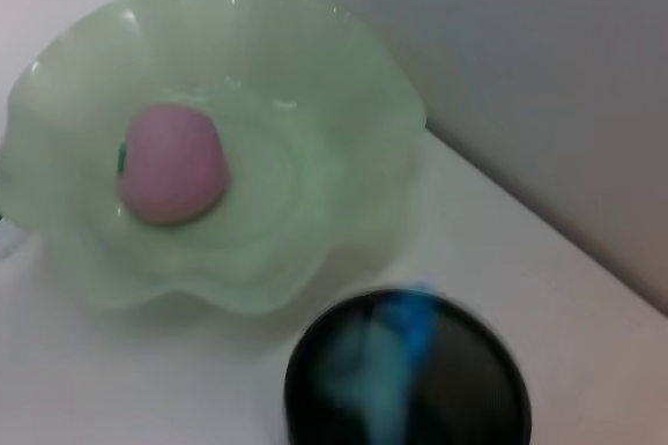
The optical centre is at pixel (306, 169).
in camera coordinates (x right, y down, z forward), what is the position of the peach? use centimeters. -> (-6.9, -0.2, 35.7)
Report x, y, z in centimeters for the blue scissors, relative to the camera, with axes x right, y down, z forward. -> (3.7, 6.3, 26.5)
